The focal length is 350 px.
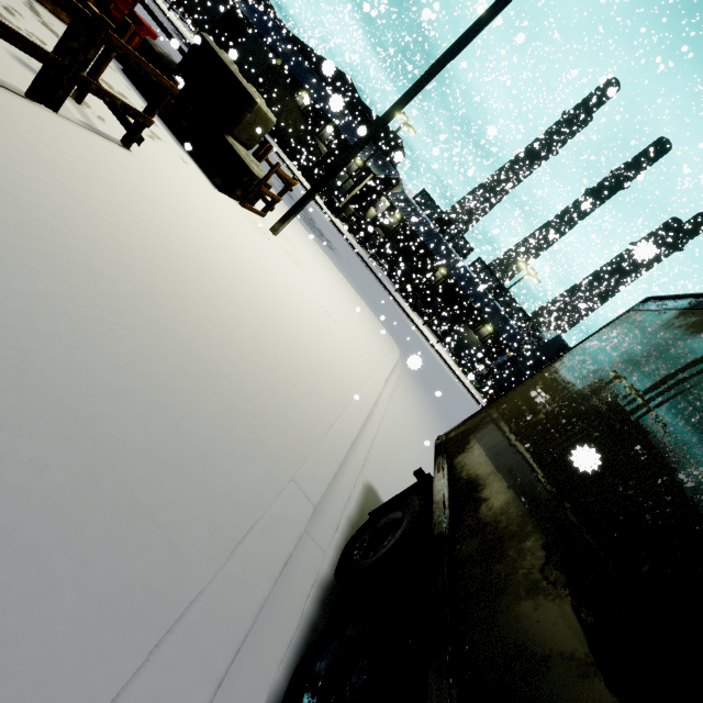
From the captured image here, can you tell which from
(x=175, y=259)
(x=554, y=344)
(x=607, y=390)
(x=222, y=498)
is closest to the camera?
(x=222, y=498)

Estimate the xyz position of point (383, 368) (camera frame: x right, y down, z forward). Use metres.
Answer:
(0.81, 0.42, 8.74)

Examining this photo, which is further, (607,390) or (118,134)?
(118,134)

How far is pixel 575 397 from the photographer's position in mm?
2988

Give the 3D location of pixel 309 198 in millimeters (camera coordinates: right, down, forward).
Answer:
(-1009, -3658, 8391)

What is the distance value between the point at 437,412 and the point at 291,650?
10.5 meters

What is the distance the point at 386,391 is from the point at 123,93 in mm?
8256

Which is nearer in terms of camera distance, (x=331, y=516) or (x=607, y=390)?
(x=607, y=390)

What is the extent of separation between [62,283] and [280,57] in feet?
143

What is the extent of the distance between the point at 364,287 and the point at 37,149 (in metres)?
15.9

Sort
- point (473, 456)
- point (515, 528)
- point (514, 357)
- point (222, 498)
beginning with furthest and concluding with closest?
point (514, 357), point (473, 456), point (222, 498), point (515, 528)

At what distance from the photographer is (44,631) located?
137 centimetres

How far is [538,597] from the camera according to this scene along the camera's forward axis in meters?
1.58

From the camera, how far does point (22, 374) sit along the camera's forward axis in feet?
6.30

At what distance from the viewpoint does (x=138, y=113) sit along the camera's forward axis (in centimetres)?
466

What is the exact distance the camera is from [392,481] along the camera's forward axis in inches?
219

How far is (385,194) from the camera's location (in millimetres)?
40188

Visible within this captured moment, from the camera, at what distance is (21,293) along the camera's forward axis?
2.23 meters

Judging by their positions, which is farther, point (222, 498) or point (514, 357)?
point (514, 357)

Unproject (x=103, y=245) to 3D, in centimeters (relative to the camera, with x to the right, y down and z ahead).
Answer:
(-224, -96, 318)

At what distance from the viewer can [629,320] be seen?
11.9 feet

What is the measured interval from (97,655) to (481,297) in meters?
45.3

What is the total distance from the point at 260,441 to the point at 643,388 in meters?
2.97
